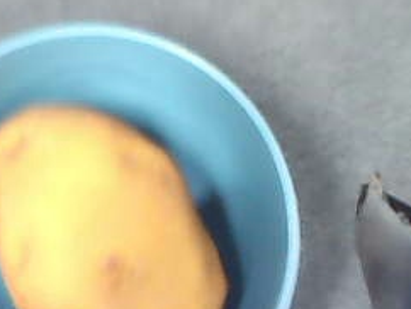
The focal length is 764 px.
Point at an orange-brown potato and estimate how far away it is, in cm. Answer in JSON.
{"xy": [101, 246], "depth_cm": 21.4}
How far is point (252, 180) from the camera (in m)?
0.237
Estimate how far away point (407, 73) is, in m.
0.281
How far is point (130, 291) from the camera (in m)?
0.211
